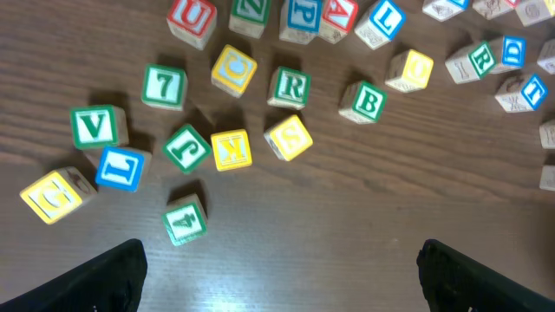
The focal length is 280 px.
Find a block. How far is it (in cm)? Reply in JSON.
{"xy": [62, 191], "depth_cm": 21.0}
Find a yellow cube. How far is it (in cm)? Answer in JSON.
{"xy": [230, 142], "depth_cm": 23.7}
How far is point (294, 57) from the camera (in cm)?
27.7
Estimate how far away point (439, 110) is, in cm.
32.0
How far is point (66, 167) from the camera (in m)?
0.236
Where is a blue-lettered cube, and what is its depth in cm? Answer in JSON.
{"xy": [124, 164], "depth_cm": 21.9}
